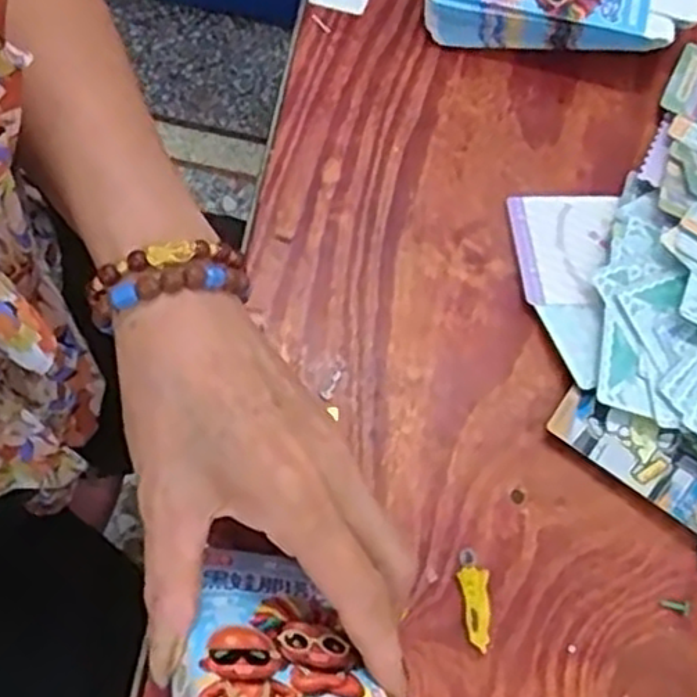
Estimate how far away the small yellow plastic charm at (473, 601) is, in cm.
36.1
